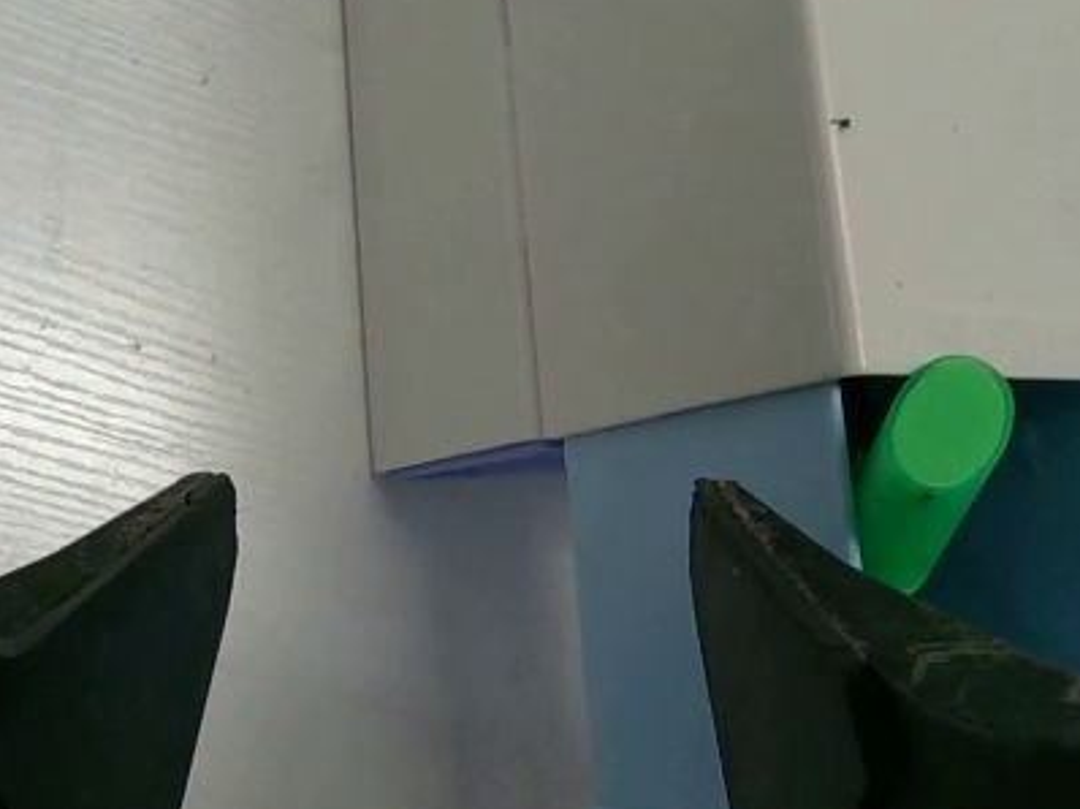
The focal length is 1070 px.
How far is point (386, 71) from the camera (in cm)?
27.2
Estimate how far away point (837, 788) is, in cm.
8.3
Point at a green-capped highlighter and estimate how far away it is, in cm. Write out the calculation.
Position in the image: (940, 441)
Edge pixels: (874, 442), (976, 493)
Span in pixels = √((976 − 874)² + (493 − 442)²) = 114 px
Actual span ≈ 1.6 cm
Distance = focal length × actual span ÷ span in pixels = 1070 × 1.6 ÷ 114 = 15.0 cm
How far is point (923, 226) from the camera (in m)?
0.161
